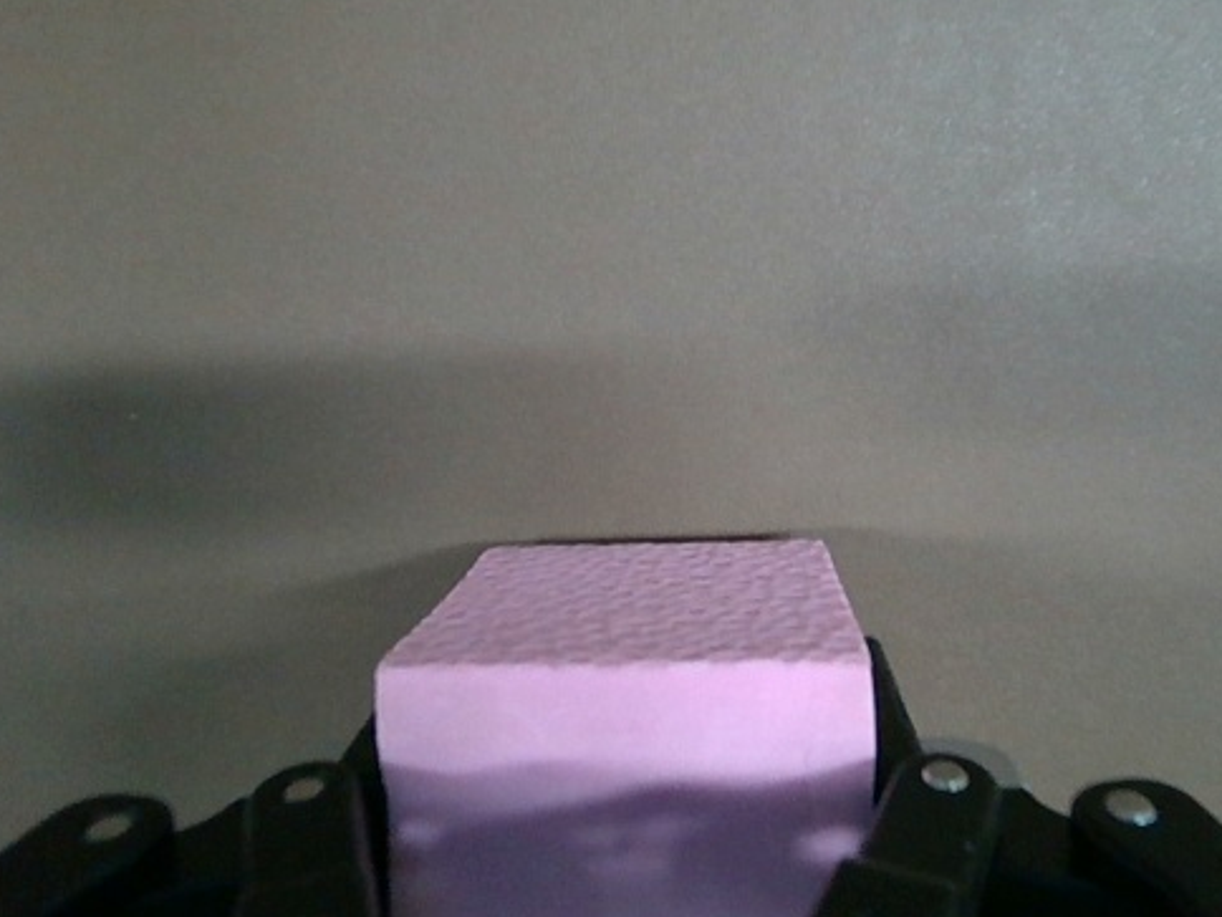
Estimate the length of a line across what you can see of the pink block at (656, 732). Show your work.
True size ≈ 6.1 cm
Edge pixels: (380, 739), (874, 728)
Size in the image = √((874 - 380)² + (739 - 728)²) = 494 px
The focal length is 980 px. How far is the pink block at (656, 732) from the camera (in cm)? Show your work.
Distance from the camera = focal length × true size / size in the image = 980 × 6.1 / 494 = 12.1 cm
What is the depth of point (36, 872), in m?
0.096
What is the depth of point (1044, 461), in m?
0.181
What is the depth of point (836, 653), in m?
0.122
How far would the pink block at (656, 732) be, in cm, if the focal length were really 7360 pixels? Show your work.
Distance from the camera = focal length × true size / size in the image = 7360 × 6.1 / 494 = 90.9 cm
